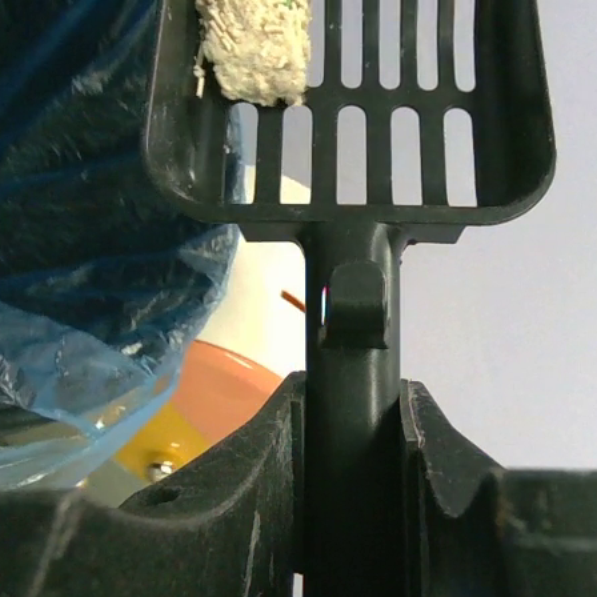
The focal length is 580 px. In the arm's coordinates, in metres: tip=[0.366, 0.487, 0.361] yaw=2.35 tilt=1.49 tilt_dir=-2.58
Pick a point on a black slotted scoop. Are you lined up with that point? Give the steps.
Black slotted scoop: pixel (352, 236)
Going straight down, the gripper lands at: (136, 416)
Gap right in the picture ≈ -0.027 m, ignoring height (the point only appears right of the landing spot because of the viewpoint)
Gap up in the picture ≈ 0.028 m
Picture right, in the arm's axes = (cos(yaw), sin(yaw)) = (cos(2.35), sin(2.35)) = (-0.703, 0.711)
Picture up, in the arm's axes = (-sin(yaw), cos(yaw)) = (-0.711, -0.703)
Move = gap right · picture right + gap up · picture up = -0.027 · (-0.703, 0.711) + 0.028 · (-0.711, -0.703) = (-0.001, -0.039) m
Target = tip + move = (0.366, 0.487) + (-0.001, -0.039) = (0.365, 0.448) m
Distance to move = √((-0.001)² + (-0.039)²) = 0.039 m
Lined up (within 0.02 m)? 0.039 ≥ 0.02, so no
